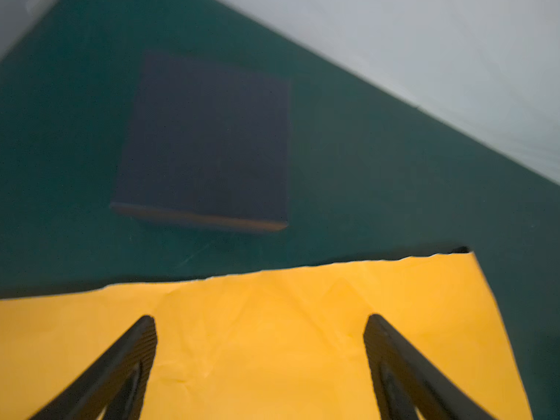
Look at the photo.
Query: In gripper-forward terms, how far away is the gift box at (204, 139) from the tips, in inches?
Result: Roughly 5.4 inches
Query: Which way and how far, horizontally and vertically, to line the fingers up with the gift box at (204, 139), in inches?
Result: Left: 1.8 inches and up: 1.3 inches
